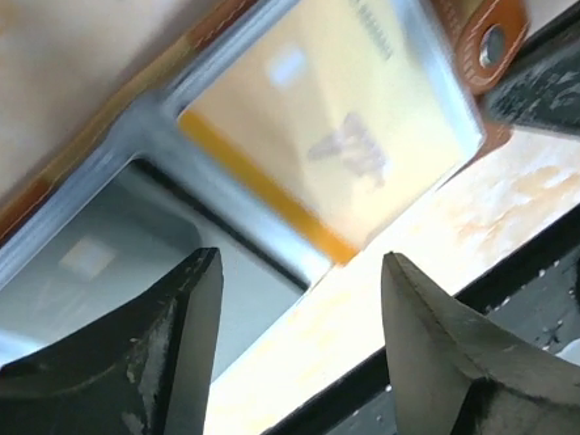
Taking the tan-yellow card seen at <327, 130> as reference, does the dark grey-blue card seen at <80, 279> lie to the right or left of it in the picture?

left

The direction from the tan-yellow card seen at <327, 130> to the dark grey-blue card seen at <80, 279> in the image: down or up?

down

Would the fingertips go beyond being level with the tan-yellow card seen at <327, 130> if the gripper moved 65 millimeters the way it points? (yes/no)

Yes

